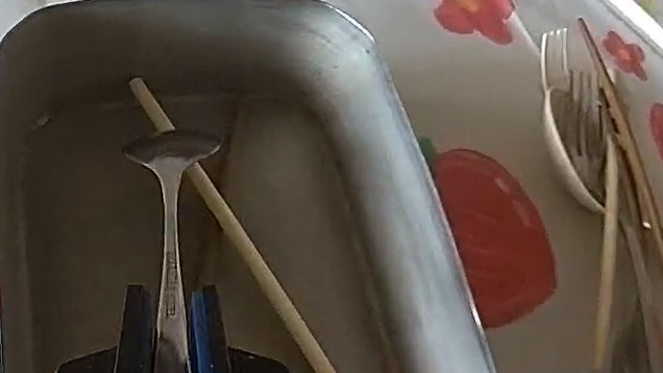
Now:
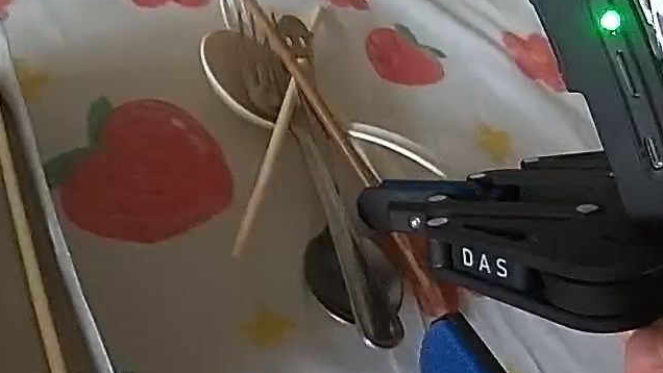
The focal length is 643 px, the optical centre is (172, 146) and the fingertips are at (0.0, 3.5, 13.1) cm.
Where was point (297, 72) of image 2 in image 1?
[628, 149]
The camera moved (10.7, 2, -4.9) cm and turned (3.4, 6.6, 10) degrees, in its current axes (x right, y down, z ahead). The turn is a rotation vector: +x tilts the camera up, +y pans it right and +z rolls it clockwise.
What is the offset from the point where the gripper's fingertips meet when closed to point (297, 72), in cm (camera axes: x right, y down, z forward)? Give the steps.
Match in image 1: (628, 149)
Lens distortion: too large to triangulate
Depth by eye ≈ 29.9 cm
Right of the camera = (x - centre x) · depth / focal length = (297 - 172) · 29.9 / 643 = 5.8 cm
Down from the camera = (y - centre y) · depth / focal length = (72 - 146) · 29.9 / 643 = -3.4 cm
Offset = (right, down, depth) - fingertips = (5.8, -3.4, 29.9) - (0.0, 3.5, 13.1) = (5.8, -6.9, 16.8) cm
Would the fingertips close on that exact spot? no
